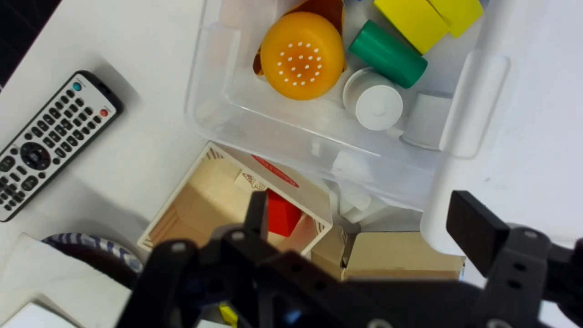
Let me know the depth of the green cylinder @ (387, 54). Give it in millimetres. No need to be exact. Answer: The depth is 278 mm.
nearer the camera? the red block @ (283, 212) or the point at (251, 258) Answer: It's the point at (251, 258).
Next: the point at (451, 15) or the point at (277, 232), which is closer to the camera? Answer: The point at (451, 15) is closer.
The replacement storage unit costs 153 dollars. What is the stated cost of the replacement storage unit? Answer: 153 dollars
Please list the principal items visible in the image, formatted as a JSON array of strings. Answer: ["remote control", "clear plastic bin", "orange round object with white dots", "green cylinder", "white cylindrical object", "yellow blocks", "wooden box", "red block", "cardboard box", "black gripper"]
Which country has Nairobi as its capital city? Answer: Nairobi is the capital city of Kenya.
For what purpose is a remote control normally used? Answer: Operating an electronic device from afar
Could you work out the distance between the point at (277, 232) and the red block @ (283, 212)? Give it in millimetres. No need to be exact. Answer: My estimate is 27 mm.
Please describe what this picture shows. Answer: The picture shows a robot gripper above a light-coloured surface holding a remote control, a clear plastic bin of colourful objects, and a wooden box with a red block inside.
